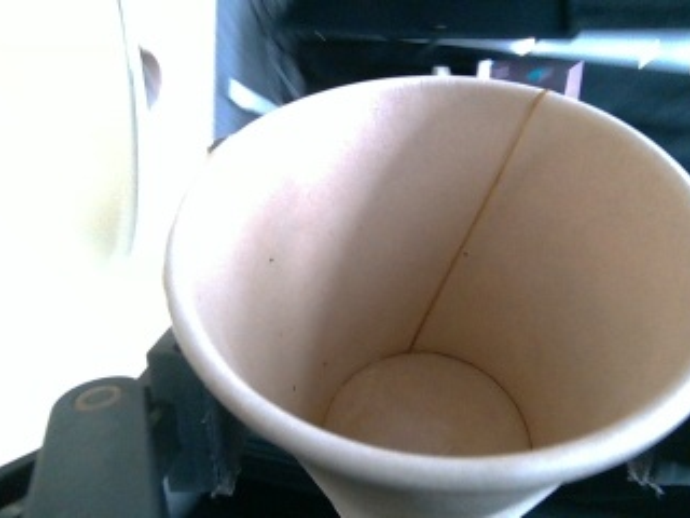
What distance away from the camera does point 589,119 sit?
0.085 metres

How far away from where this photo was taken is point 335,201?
0.358ft

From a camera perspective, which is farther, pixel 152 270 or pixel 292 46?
pixel 292 46

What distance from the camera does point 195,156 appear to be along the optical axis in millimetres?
410

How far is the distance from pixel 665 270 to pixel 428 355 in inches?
4.15

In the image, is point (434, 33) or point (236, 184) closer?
point (236, 184)

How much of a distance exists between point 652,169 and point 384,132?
0.175 feet

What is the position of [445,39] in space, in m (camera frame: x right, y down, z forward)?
(0.337, -0.732, 1.541)

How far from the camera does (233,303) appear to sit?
0.082 meters

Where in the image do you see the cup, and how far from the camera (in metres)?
(436, 281), 0.152 metres

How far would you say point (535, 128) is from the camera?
3.72 inches

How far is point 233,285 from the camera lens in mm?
83

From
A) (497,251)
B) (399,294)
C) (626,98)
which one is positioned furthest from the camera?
(626,98)

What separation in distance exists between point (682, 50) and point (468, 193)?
64.53 inches

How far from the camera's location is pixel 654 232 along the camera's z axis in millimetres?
75

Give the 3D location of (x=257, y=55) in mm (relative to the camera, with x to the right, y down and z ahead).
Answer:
(-328, -776, 1803)

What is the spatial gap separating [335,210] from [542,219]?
0.157ft

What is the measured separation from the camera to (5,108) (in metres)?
0.237
